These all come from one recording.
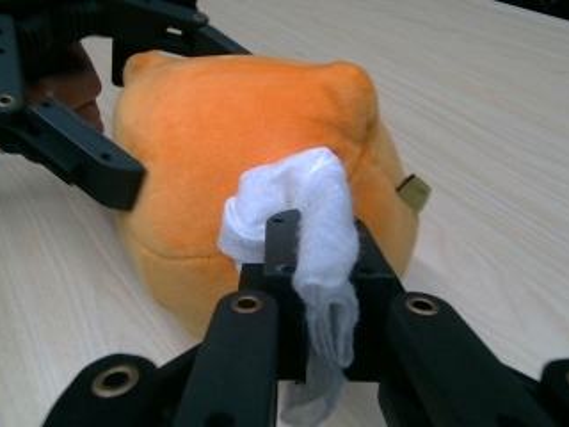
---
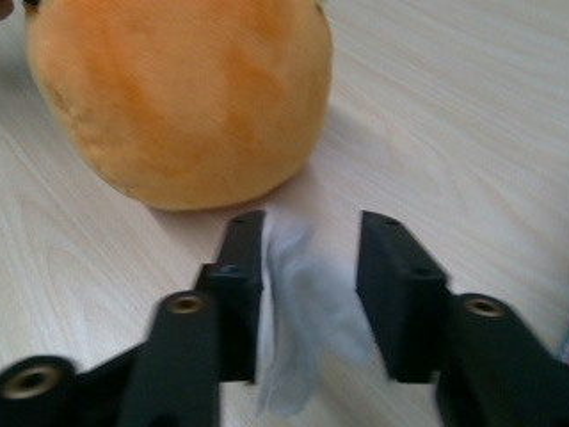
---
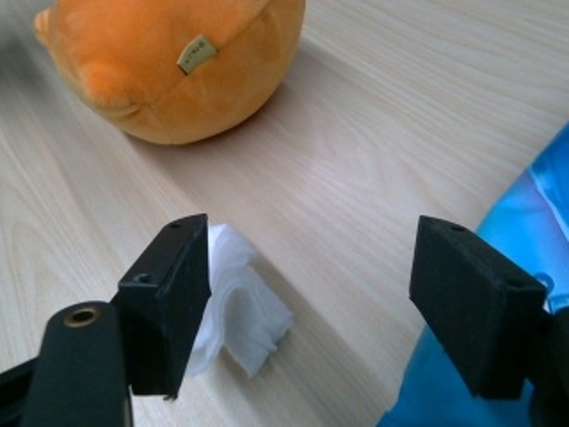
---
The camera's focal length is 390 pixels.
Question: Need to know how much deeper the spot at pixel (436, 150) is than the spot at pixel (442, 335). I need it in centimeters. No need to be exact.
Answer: 13

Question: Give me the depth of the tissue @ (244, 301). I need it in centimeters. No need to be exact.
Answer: 16

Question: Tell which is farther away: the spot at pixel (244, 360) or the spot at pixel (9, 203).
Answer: spot at pixel (9, 203)

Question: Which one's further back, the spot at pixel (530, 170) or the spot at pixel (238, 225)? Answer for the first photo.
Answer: spot at pixel (530, 170)

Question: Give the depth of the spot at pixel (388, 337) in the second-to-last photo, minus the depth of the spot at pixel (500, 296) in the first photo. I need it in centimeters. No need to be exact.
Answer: -13

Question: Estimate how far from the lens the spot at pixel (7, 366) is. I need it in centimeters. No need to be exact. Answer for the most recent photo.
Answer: 17

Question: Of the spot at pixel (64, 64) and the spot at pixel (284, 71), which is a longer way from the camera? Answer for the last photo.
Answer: spot at pixel (284, 71)

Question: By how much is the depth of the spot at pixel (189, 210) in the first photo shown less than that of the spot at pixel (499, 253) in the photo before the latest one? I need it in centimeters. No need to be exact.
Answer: 7

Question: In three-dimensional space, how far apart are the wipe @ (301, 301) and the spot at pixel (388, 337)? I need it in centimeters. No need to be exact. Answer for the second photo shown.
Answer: 9

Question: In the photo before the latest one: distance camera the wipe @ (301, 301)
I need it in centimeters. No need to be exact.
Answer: 17

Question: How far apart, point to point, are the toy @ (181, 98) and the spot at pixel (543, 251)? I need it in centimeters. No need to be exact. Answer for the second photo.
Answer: 17

